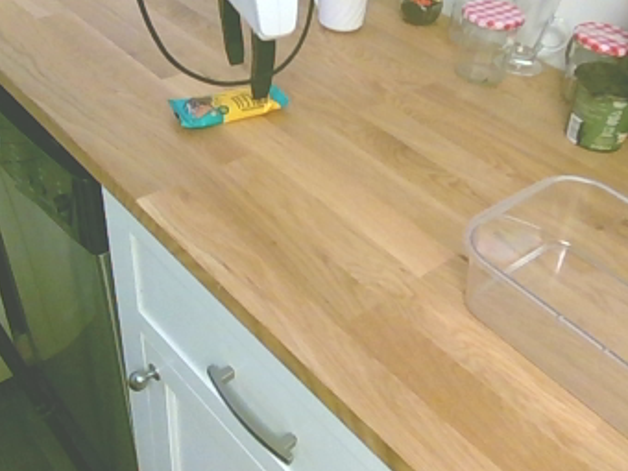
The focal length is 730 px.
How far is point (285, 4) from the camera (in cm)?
70.3
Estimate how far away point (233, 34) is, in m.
0.854
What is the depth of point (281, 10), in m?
0.704
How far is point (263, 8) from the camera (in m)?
0.695
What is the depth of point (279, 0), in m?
0.699
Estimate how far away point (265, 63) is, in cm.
78.4
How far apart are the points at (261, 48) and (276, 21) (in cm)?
6.4
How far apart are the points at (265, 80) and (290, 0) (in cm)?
12.0
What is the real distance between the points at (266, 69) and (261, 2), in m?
0.109
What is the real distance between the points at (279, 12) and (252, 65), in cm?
9.8
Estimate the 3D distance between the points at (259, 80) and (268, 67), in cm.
1.9
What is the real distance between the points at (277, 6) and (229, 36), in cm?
16.8
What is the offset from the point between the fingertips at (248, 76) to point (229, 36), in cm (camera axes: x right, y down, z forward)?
-2.2, -4.8, 0.4
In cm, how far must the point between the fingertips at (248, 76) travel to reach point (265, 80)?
5.5
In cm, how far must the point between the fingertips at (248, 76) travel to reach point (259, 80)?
5.6
